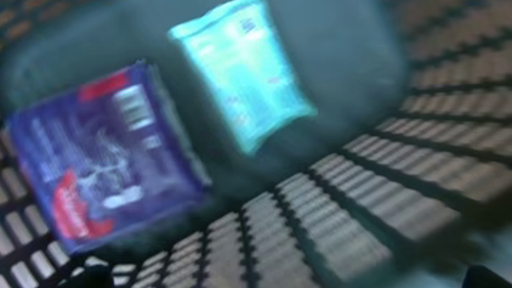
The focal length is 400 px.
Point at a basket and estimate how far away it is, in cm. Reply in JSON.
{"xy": [471, 35], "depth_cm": 28.8}
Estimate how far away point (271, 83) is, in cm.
37.1
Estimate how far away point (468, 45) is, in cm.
29.4
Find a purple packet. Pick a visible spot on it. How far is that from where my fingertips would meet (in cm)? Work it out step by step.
Where the fingertips would meet: pixel (277, 287), depth ≈ 9.5 cm
Purple packet: pixel (113, 178), depth ≈ 31.0 cm
Ahead = object depth - fingertip depth = 31.0 - 9.5 = 21.5 cm
Right of the fingertips ≈ -13.1 cm
Down from the fingertips ≈ -1.0 cm
Straight-line distance = √(ahead² + right² + down²) = √(21.5² + (-13.1)² + (-1.0)²) = 25.2 cm
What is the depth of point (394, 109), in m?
0.381
